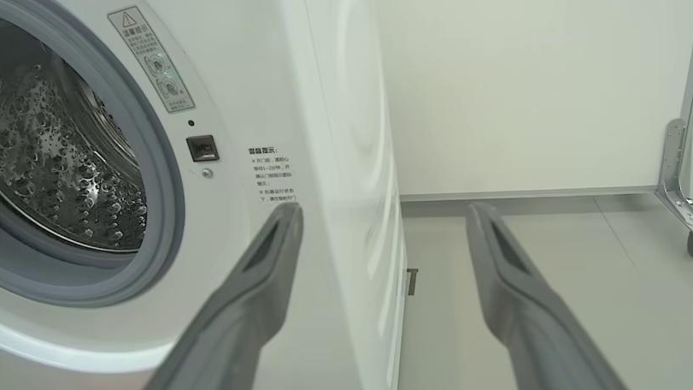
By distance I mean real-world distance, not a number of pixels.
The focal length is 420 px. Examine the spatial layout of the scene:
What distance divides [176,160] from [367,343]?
10.31 inches

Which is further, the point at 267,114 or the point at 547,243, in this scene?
the point at 547,243

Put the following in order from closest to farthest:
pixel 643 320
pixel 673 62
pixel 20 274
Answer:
pixel 20 274
pixel 643 320
pixel 673 62

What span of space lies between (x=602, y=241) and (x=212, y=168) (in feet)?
2.960

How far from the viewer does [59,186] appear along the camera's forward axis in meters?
0.606

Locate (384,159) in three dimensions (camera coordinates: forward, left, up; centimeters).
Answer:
(66.4, -5.2, 5.7)

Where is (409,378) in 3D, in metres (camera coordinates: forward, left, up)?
(0.683, -0.098, -0.302)

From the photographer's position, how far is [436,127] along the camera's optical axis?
0.979 meters

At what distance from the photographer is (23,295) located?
46.3cm

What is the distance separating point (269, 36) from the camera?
281 mm

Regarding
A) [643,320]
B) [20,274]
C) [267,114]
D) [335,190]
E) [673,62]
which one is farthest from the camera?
[673,62]

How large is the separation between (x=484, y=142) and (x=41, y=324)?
0.871m

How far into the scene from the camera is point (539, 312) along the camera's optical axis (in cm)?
8.0

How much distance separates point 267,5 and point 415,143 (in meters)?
0.762

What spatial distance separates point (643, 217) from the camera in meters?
0.977

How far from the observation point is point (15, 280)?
1.512 ft

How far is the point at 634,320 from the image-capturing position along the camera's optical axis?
2.344 feet

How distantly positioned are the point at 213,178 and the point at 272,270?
0.287 meters

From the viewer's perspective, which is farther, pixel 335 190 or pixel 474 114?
pixel 474 114

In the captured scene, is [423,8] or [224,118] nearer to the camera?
[224,118]

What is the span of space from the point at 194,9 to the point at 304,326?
27.7 cm

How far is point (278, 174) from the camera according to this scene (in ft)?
1.060

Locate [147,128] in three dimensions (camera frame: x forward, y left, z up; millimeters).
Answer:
(342, 162, 53)
